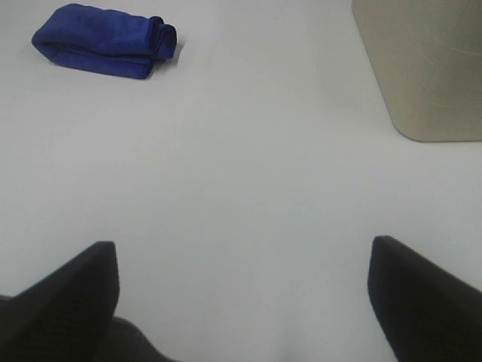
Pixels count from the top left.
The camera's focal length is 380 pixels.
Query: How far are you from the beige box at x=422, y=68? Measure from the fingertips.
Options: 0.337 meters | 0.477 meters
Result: 0.337 meters
